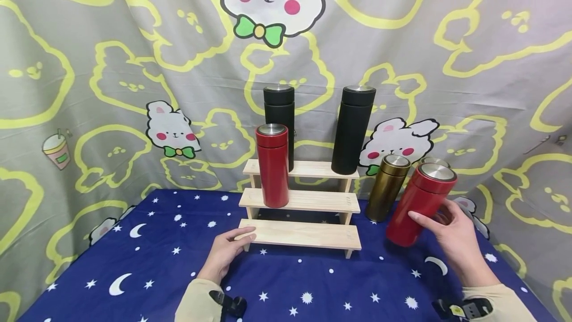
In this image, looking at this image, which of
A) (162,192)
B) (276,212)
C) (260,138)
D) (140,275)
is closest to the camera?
(260,138)

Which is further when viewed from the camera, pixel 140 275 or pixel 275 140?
pixel 140 275

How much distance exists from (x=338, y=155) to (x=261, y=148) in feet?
0.666

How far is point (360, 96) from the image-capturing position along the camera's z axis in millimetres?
419

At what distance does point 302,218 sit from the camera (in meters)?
0.617

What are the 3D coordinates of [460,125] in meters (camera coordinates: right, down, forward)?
(0.422, -0.097, 0.504)

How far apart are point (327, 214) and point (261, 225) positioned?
0.678 ft

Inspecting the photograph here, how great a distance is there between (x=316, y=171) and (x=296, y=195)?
9.3 centimetres

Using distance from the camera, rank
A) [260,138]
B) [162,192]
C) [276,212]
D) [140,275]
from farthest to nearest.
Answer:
[162,192], [276,212], [140,275], [260,138]

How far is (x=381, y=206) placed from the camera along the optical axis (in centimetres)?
58.0

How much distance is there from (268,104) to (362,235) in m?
0.445

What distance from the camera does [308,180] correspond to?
647mm

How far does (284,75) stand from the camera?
0.466 metres

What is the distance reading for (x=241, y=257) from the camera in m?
0.507

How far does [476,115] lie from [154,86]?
776 millimetres

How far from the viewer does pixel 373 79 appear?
1.473 ft

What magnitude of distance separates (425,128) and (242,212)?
565 mm

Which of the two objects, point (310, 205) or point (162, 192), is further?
point (162, 192)

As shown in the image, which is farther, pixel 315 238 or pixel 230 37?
pixel 315 238

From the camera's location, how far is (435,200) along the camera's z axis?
1.247 feet

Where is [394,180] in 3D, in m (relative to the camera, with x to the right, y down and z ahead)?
(0.270, 0.052, 0.517)

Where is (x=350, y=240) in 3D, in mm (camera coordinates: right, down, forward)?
(152, 206, 488)

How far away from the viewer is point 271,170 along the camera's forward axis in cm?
44.7
